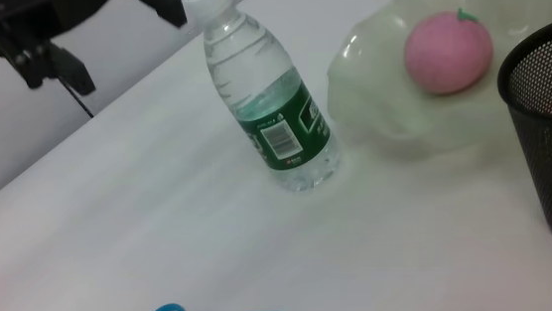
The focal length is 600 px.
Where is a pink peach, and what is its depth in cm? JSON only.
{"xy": [448, 55], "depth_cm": 44.9}
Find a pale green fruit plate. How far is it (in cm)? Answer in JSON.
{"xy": [375, 101], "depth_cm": 49.1}
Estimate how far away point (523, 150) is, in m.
0.311
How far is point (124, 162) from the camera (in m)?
0.693
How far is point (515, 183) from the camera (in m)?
0.385
